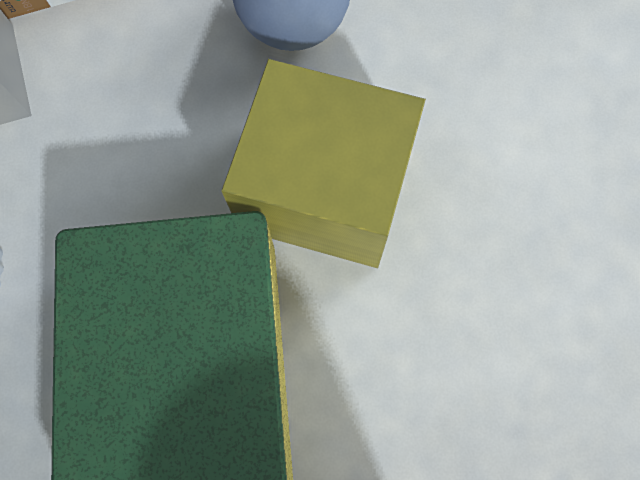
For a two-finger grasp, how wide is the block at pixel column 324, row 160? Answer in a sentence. The width of the block at pixel column 324, row 160 is 50 millimeters.
